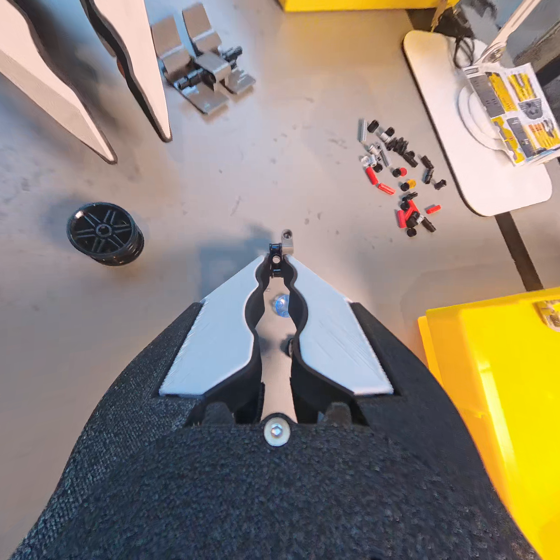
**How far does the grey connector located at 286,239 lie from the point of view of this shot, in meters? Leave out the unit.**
0.149

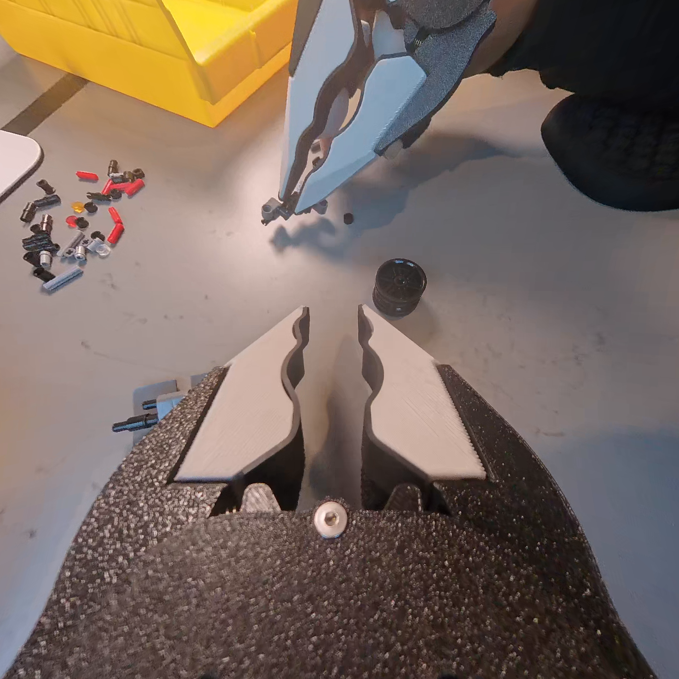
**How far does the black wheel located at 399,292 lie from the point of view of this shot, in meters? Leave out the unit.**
0.169

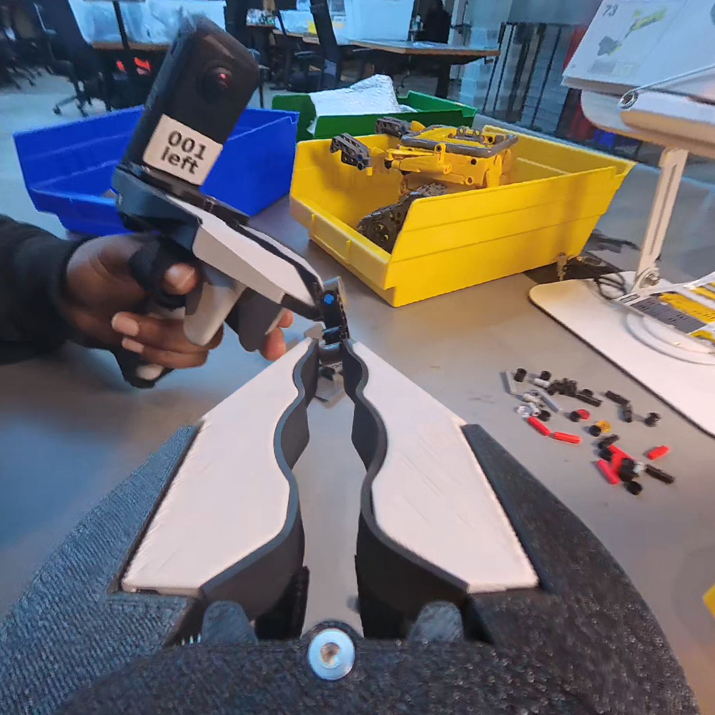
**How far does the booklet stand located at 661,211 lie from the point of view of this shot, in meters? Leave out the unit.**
0.382

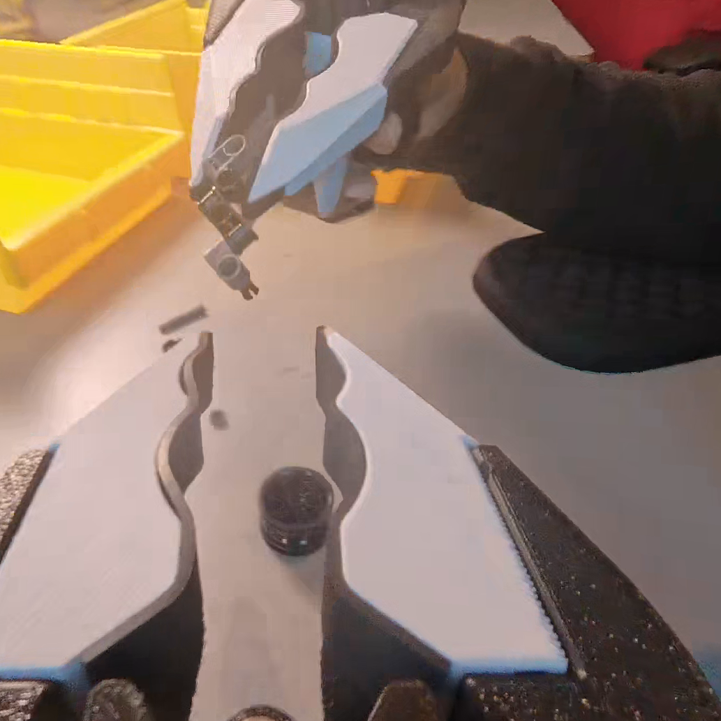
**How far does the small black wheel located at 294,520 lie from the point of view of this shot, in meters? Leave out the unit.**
0.212

